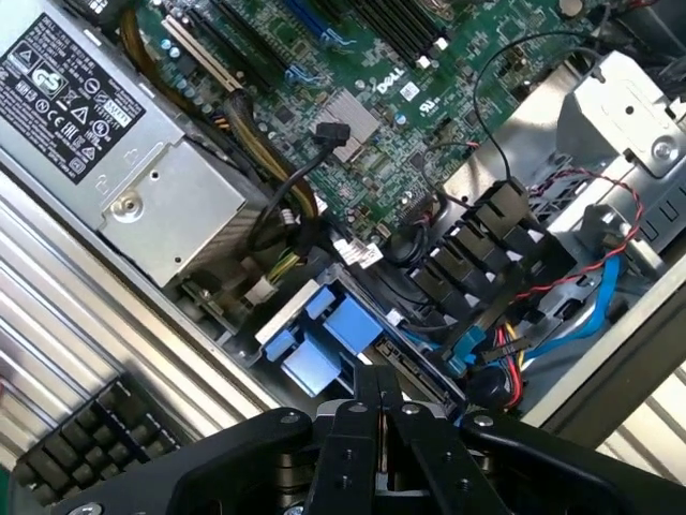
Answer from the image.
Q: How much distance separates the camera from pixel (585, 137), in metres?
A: Estimated at 0.297 metres.
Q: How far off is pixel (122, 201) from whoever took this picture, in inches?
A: I'd say 8.2 inches.
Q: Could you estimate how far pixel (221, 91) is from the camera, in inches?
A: Somewhere near 13.5 inches.
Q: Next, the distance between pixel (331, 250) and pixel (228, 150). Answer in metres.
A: About 0.120 metres, straight-line.
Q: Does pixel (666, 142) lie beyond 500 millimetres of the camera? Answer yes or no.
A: No.
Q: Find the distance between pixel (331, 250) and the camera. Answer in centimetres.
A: The depth is 31.3 centimetres.
